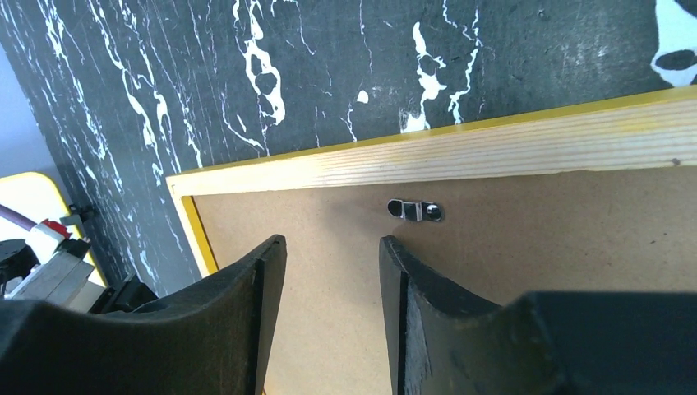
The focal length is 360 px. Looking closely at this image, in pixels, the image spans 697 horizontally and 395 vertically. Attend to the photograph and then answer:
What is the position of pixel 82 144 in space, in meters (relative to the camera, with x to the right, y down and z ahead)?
(-0.325, -0.069, 0.429)

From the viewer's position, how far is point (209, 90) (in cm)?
21.7

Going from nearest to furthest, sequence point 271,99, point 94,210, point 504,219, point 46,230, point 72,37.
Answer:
point 504,219
point 271,99
point 46,230
point 72,37
point 94,210

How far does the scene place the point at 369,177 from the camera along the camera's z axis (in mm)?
145

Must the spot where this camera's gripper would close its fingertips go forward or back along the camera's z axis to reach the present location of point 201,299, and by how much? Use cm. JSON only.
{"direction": "back", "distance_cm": 6.9}

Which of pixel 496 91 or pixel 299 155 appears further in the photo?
pixel 299 155

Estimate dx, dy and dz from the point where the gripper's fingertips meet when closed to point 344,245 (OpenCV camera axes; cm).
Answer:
(0.6, 0.4, 2.7)

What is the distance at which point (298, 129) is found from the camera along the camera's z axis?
179mm

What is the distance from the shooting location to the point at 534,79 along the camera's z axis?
0.348 ft

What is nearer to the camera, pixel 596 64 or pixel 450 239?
pixel 596 64

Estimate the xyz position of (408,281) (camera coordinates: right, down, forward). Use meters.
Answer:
(0.015, 0.021, 0.093)

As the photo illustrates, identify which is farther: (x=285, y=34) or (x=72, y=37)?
(x=72, y=37)

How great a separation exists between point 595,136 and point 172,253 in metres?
0.368

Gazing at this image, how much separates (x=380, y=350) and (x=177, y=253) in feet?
0.814

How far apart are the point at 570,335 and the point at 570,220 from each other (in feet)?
0.298

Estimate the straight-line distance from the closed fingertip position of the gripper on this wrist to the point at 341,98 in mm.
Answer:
63

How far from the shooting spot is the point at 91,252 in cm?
54.6

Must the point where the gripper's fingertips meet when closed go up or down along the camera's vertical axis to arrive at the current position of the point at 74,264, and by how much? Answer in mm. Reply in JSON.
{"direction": "down", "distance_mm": 24}

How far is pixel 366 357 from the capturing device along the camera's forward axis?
0.647 feet

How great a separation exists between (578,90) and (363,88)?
7.6 cm

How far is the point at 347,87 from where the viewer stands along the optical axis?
0.496 ft

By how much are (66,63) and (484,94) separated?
0.433 metres

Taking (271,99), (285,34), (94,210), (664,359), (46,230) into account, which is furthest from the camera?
(94,210)

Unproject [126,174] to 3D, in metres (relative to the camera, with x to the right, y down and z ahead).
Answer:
(-0.228, -0.027, 0.363)

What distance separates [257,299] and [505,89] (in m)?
0.099

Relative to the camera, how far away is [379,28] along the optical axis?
0.132 meters

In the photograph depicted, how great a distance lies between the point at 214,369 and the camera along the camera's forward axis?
0.068 m
